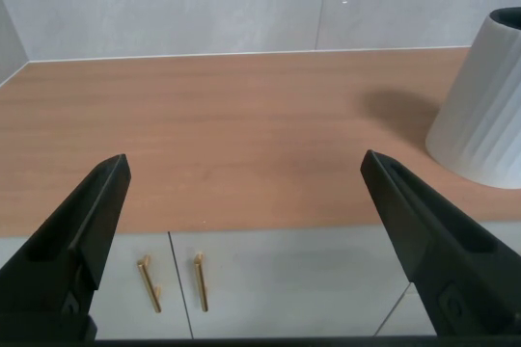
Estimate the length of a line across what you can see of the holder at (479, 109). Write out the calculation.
Real span ≈ 20.6 cm
Endpoints: (479, 29), (479, 183)
Span in the image = 183 - 29 = 154 px
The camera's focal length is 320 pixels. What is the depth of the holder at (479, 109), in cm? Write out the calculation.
Depth = focal length × real span / span in the image = 320 × 20.6 / 154 = 42.8 cm
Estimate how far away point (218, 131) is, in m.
0.561
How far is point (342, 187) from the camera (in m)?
0.445
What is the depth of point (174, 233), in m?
0.398
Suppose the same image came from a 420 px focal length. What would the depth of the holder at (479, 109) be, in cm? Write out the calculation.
Depth = focal length × real span / span in the image = 420 × 20.6 / 154 = 56.2 cm
